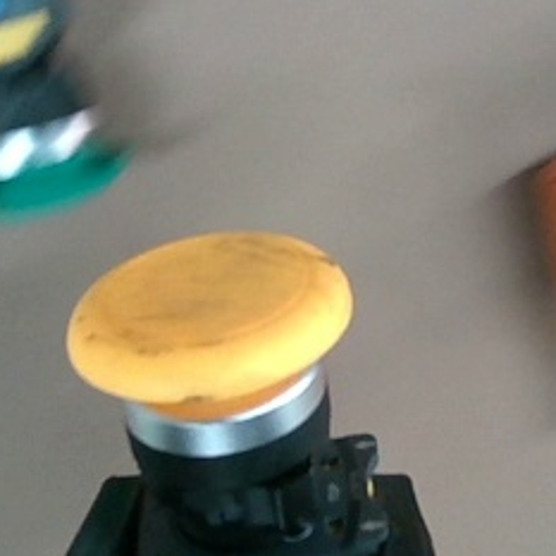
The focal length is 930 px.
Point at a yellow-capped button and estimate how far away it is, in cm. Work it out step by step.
Pixel: (196, 328)
Endpoints: (83, 377), (340, 268)
Apparent size = √((340 - 83)² + (377 - 268)²) = 279 px
Real size ≈ 3.6 cm
Distance = focal length · real size / apparent size = 930 · 3.6 / 279 = 12.0 cm
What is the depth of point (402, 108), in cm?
25.5
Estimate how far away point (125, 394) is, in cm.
11.7
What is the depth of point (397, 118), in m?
0.256
